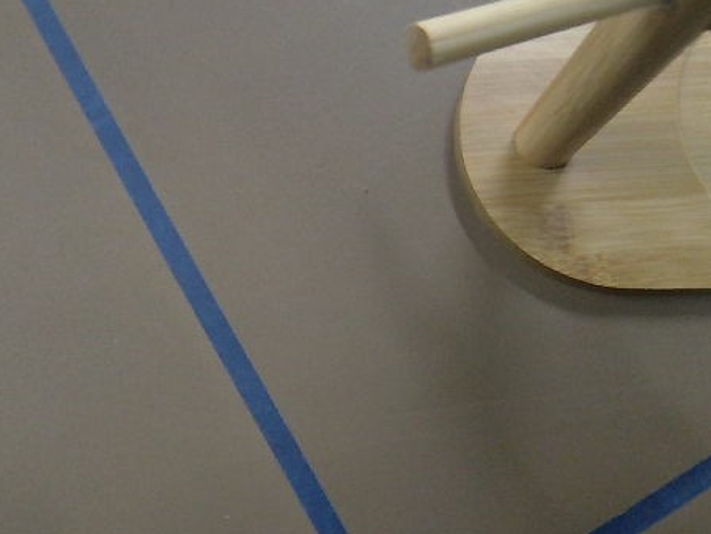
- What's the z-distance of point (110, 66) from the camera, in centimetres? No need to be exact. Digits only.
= 30
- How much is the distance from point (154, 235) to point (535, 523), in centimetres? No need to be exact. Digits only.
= 19
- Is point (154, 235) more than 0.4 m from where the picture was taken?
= nope
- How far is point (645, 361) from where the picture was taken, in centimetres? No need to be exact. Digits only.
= 30
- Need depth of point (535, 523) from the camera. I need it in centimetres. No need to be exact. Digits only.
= 28
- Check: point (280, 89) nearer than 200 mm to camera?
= nope
